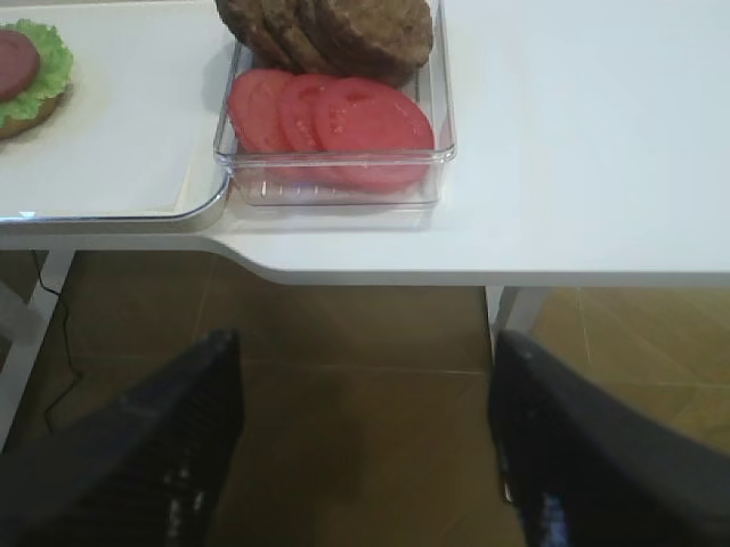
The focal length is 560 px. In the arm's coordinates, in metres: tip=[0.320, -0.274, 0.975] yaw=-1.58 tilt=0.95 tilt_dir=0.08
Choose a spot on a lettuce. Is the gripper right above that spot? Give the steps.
Lettuce: pixel (57, 59)
Going straight down, the gripper lands at: (401, 493)
Error right in the picture ≈ -0.228 m
Error up in the picture ≈ 0.274 m
Picture right, in the arm's axes = (cos(yaw), sin(yaw)) = (cos(-1.58), sin(-1.58)) = (-0.009, -1.000)
Picture up, in the arm's axes = (-sin(yaw), cos(yaw)) = (1.000, -0.009)
Move = error right · picture right + error up · picture up = -0.228 · (-0.009, -1.000) + 0.274 · (1.000, -0.009) = (0.276, 0.226) m
Target = tip + move = (0.320, -0.274) + (0.276, 0.226) = (0.596, -0.048) m
Length of the move = √(0.276² + 0.226²) = 0.357 m
Lined up (within 0.02 m)? 0.357 ≥ 0.02, so no
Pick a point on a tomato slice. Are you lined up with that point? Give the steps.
Tomato slice: pixel (300, 96)
Going straight down, the gripper lands at: (401, 493)
Error right in the picture ≈ -0.053 m
Error up in the picture ≈ 0.217 m
Picture right, in the arm's axes = (cos(yaw), sin(yaw)) = (cos(-1.58), sin(-1.58)) = (-0.009, -1.000)
Picture up, in the arm's axes = (-sin(yaw), cos(yaw)) = (1.000, -0.009)
Move = error right · picture right + error up · picture up = -0.053 · (-0.009, -1.000) + 0.217 · (1.000, -0.009) = (0.217, 0.051) m
Target = tip + move = (0.320, -0.274) + (0.217, 0.051) = (0.537, -0.223) m
Length of the move = √(0.217² + 0.051²) = 0.223 m
Lined up (within 0.02 m)? 0.223 ≥ 0.02, so no
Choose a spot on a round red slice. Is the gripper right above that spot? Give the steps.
Round red slice: pixel (257, 90)
Going straight down, the gripper lands at: (401, 493)
Error right in the picture ≈ -0.077 m
Error up in the picture ≈ 0.214 m
Picture right, in the arm's axes = (cos(yaw), sin(yaw)) = (cos(-1.58), sin(-1.58)) = (-0.009, -1.000)
Picture up, in the arm's axes = (-sin(yaw), cos(yaw)) = (1.000, -0.009)
Move = error right · picture right + error up · picture up = -0.077 · (-0.009, -1.000) + 0.214 · (1.000, -0.009) = (0.215, 0.075) m
Target = tip + move = (0.320, -0.274) + (0.215, 0.075) = (0.535, -0.199) m
Length of the move = √(0.215² + 0.075²) = 0.228 m
Lined up (within 0.02 m)? 0.228 ≥ 0.02, so no
